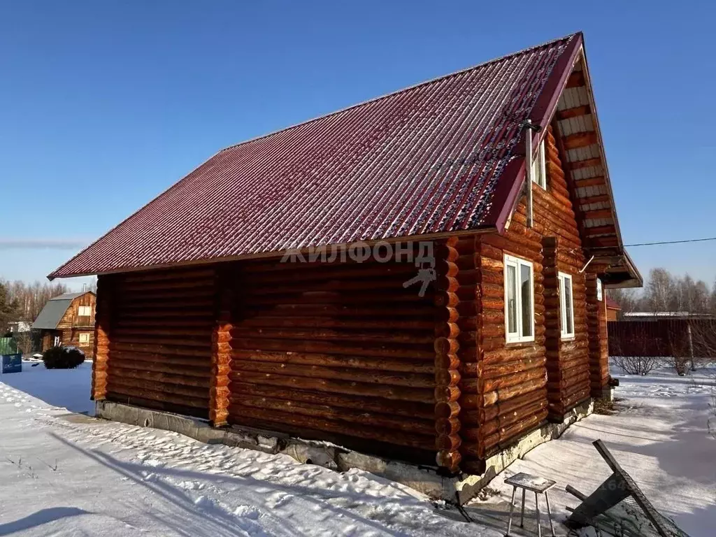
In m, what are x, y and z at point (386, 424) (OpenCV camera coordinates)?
(0.37, 2.06, 6.48)

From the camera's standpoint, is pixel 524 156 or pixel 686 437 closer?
pixel 524 156

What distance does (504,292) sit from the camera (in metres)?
7.02

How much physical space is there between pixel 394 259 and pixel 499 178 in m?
1.69

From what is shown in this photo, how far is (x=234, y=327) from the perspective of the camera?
329 inches

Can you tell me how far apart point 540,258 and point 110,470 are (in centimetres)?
765

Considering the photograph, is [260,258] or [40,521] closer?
[40,521]

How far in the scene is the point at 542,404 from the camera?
27.5 feet

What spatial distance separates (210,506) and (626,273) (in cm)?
1298

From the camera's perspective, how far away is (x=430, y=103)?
9898 mm

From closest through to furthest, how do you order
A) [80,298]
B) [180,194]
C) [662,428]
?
[662,428] → [180,194] → [80,298]

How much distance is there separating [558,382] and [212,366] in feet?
19.5

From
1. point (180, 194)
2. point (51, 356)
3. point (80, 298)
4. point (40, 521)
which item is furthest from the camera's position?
point (80, 298)

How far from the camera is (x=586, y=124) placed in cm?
905

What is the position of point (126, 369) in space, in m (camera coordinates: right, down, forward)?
(-5.05, 2.21, 10.73)

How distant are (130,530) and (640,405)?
1175cm

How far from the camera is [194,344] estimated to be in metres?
9.12

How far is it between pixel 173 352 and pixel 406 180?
18.9 feet

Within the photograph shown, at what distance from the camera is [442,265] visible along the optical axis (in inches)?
233

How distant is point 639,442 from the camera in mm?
8383

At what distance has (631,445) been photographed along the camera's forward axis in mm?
8250

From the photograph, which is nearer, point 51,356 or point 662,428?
point 662,428

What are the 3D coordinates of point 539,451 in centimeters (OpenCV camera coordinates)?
(285, 287, 771)
